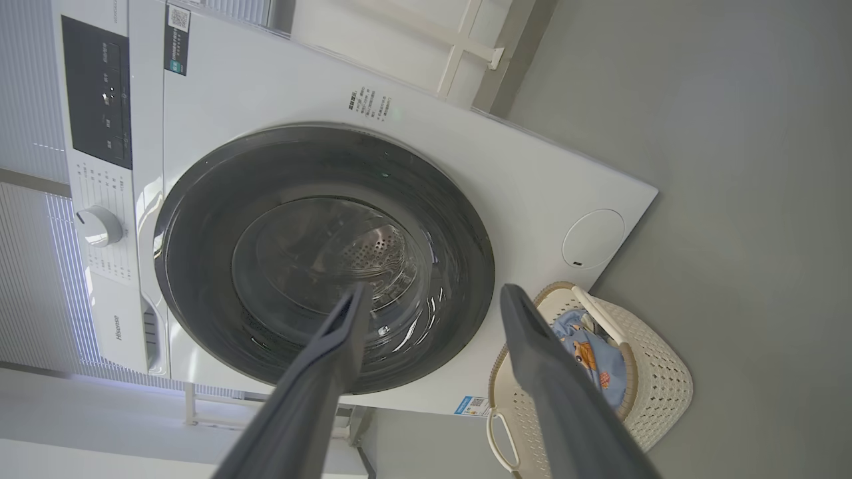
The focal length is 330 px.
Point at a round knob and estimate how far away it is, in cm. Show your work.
Pixel: (98, 226)
Edges: (77, 233), (118, 219)
Apparent size = √((118 − 77)² + (233 − 219)²) = 43 px
True size ≈ 5.8 cm
Distance = focal length × true size / apparent size = 330 × 5.8 / 43 = 44.5 cm
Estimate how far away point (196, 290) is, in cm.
46.5
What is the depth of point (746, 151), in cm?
40.4
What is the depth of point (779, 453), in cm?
30.4
